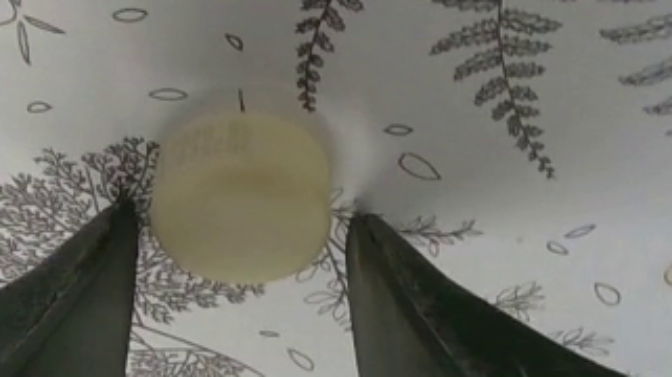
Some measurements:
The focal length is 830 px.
(1) Compute the depth of the pale cap at pixel (241, 189) in camera coordinates. Reply in plain English.
Solution: That's 0.132 m.
